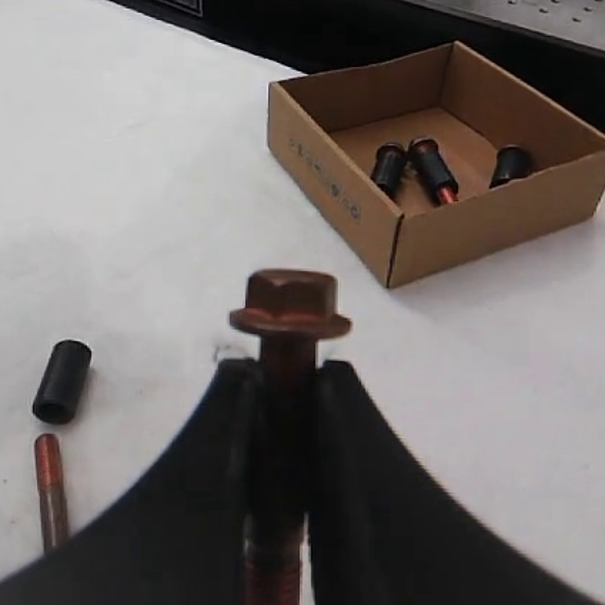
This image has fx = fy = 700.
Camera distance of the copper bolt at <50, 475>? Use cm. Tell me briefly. The copper bolt at <50, 475> is at a depth of 27 centimetres.
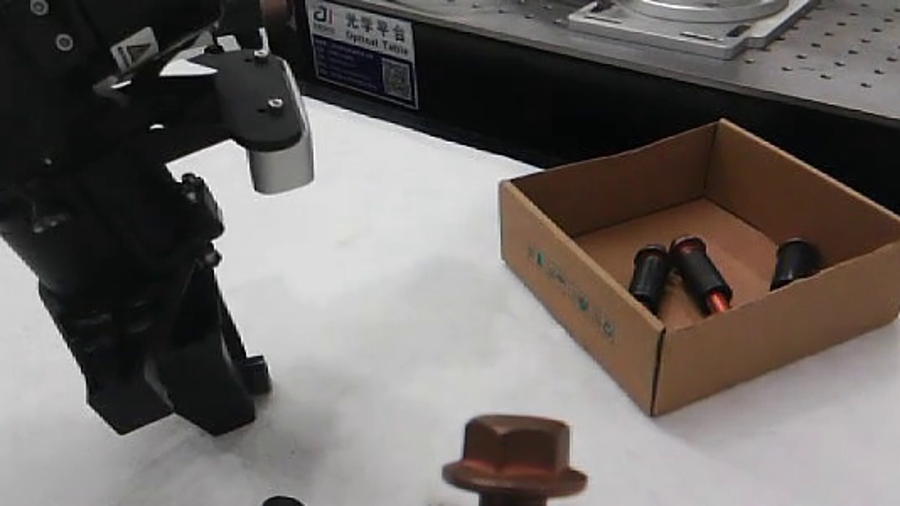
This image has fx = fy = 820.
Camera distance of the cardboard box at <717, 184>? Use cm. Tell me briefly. The cardboard box at <717, 184> is at a depth of 49 centimetres.
